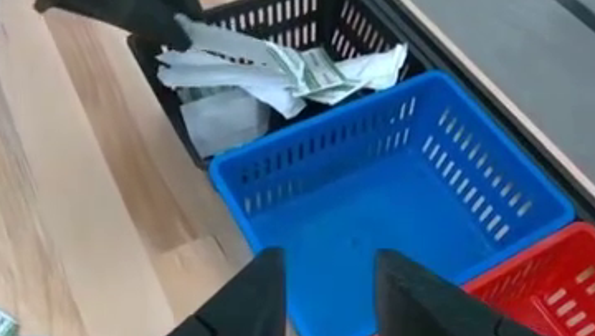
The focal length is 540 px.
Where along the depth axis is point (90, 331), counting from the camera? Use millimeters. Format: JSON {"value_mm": 272}
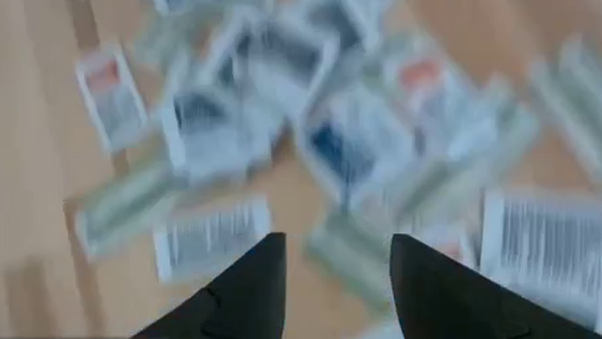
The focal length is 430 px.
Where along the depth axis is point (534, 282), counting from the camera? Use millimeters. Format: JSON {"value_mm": 191}
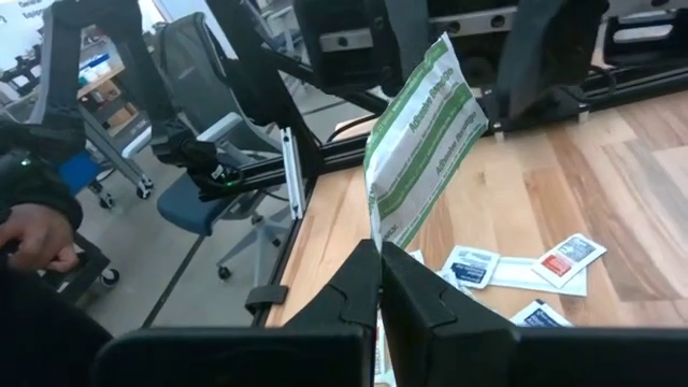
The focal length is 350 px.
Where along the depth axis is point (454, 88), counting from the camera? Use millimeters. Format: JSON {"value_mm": 120}
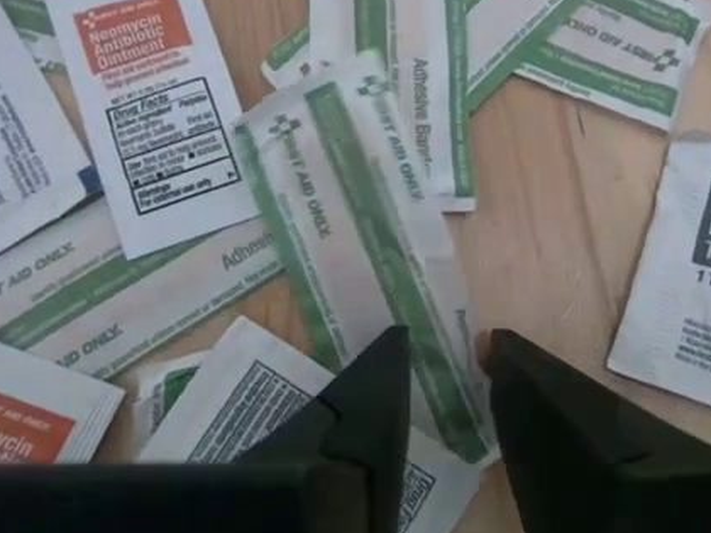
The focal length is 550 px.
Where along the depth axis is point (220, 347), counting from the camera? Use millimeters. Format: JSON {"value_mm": 110}
